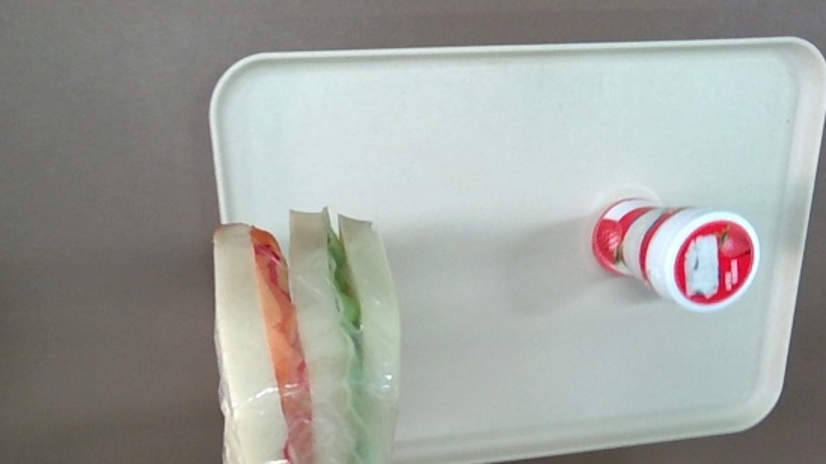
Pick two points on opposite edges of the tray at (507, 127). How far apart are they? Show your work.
Real size ≈ 26.3 cm
Opposite edges: (518, 47), (530, 456)
Apparent size = √((530 − 518)² + (456 − 47)²) = 409 px
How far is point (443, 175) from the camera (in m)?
0.342
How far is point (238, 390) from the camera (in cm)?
13.4
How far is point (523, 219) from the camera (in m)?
0.355
